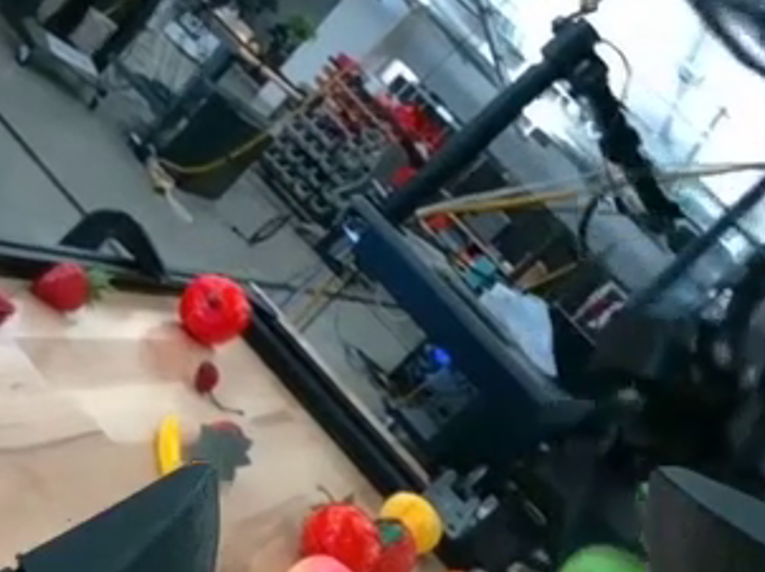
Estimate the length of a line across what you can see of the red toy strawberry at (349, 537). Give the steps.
Real size ≈ 4.9 cm
Edges: (305, 521), (379, 548)
Size in the image = √((379 − 305)² + (548 − 521)²) = 79 px
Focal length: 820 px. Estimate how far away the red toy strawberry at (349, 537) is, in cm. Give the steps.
Depth = focal length × real size / size in the image = 820 × 4.9 / 79 = 50.9 cm
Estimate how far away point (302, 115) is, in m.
3.988
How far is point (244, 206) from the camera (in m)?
3.982
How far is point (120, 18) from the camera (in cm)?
380.6
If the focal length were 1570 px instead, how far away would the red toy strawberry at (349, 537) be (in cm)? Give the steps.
Depth = focal length × real size / size in the image = 1570 × 4.9 / 79 = 97.4 cm
